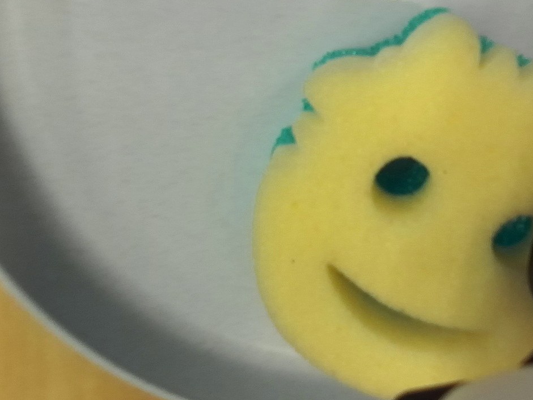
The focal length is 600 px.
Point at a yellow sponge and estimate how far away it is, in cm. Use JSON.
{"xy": [398, 235], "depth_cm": 15.6}
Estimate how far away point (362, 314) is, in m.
0.167
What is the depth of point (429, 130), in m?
0.146
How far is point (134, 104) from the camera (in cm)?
16.8
